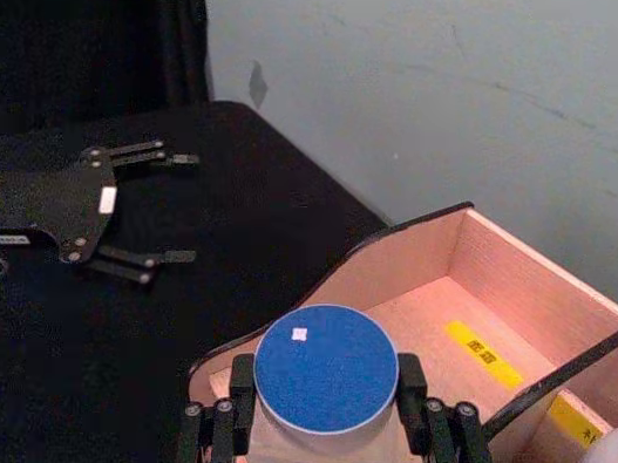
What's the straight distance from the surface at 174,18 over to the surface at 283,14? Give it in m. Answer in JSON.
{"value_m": 0.316}
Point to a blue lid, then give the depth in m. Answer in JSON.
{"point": [325, 368], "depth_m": 0.149}
